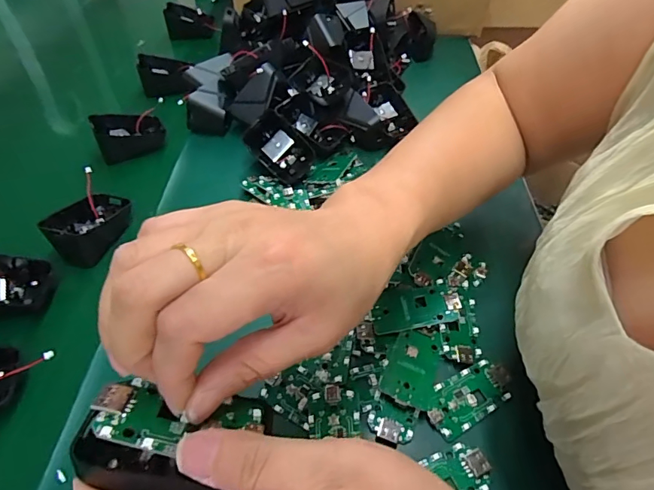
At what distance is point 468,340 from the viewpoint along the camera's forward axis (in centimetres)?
31.3

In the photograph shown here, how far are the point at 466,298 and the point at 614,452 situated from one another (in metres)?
0.169

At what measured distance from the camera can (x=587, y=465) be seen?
0.181 metres

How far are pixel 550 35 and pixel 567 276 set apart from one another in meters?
0.159

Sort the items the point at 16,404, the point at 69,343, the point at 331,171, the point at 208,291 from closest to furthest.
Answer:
the point at 208,291
the point at 16,404
the point at 69,343
the point at 331,171

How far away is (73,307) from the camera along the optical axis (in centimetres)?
34.6

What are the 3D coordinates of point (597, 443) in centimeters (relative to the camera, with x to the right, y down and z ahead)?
(10.6, 7.8, 17.6)

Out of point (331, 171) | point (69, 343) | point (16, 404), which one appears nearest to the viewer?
point (16, 404)

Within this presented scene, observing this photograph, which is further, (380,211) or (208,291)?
(380,211)

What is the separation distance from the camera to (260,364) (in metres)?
0.176

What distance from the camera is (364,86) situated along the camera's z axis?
0.495 meters

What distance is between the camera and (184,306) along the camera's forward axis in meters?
0.150

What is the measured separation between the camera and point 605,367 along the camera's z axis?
166 millimetres

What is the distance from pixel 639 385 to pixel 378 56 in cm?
43.0

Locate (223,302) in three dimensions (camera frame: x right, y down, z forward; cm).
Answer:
(-3.5, 1.9, 15.1)

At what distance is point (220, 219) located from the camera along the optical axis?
176 mm

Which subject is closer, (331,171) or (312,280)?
(312,280)

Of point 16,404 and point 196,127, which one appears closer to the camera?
point 16,404

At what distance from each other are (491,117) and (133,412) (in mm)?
250

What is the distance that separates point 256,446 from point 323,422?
0.126 m

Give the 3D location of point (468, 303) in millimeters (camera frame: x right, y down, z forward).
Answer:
(104, 43, 329)

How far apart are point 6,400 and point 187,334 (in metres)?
0.228

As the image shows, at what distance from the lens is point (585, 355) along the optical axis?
0.175 meters
